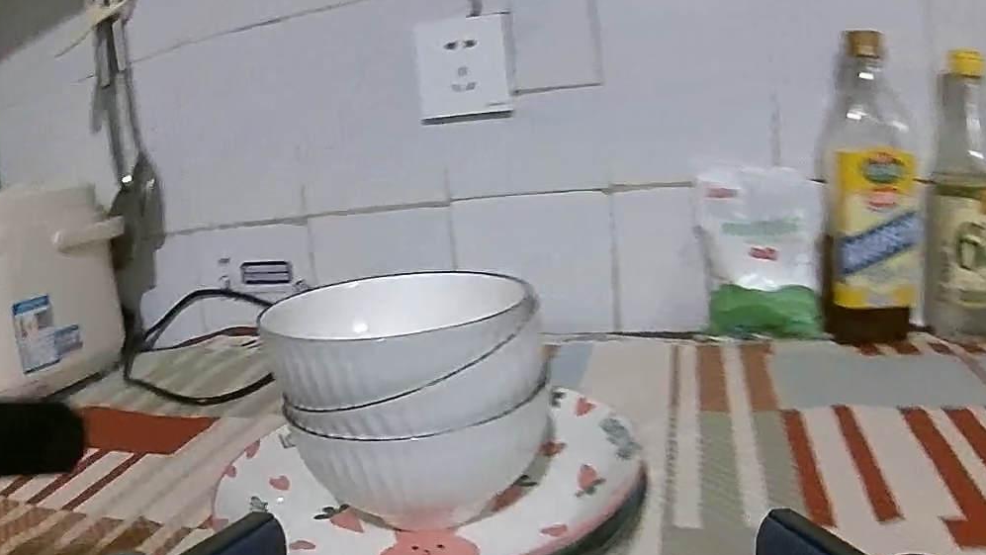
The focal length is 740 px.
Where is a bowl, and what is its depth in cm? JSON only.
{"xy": [356, 342], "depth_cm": 26.6}
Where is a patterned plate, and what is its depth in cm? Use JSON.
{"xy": [344, 553], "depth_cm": 31.2}
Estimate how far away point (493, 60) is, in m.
0.63
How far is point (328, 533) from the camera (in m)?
0.33
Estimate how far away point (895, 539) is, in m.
0.31
